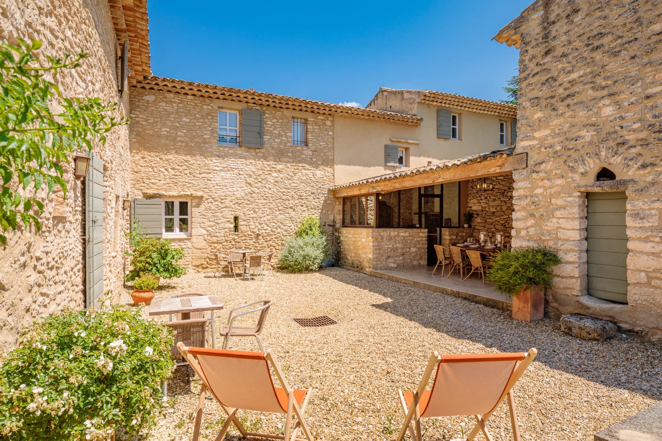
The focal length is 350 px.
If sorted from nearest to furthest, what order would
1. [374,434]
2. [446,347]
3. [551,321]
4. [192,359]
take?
1. [192,359]
2. [374,434]
3. [446,347]
4. [551,321]

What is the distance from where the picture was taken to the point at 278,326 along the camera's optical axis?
5.18 m

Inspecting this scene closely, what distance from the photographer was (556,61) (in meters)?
5.17

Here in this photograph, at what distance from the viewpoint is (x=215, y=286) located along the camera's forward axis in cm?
812

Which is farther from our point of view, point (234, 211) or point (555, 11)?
point (234, 211)

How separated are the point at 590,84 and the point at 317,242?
301 inches

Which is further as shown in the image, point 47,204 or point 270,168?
point 270,168

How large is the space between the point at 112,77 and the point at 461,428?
6746mm

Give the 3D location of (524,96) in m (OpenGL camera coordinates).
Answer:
(3.11, 1.99, -5.63)

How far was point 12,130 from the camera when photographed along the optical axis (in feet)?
3.40

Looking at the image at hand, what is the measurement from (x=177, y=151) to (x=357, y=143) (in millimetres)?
5680

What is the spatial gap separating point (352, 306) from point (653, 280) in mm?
4175

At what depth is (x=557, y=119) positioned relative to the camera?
202 inches

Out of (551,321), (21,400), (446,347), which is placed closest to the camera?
(21,400)

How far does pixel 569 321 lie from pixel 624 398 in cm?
176

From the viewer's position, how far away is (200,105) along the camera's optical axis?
9.96m

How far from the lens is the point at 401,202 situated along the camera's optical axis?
41.2ft

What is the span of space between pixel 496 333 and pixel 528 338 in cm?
38

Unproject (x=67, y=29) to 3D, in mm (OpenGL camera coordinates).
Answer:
(-2381, 1725, -3170)

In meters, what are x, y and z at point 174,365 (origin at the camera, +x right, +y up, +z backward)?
(-1.15, -1.07, -2.59)

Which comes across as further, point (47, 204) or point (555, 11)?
point (555, 11)

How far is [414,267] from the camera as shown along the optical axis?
10.1 m

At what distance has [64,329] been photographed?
2.09m
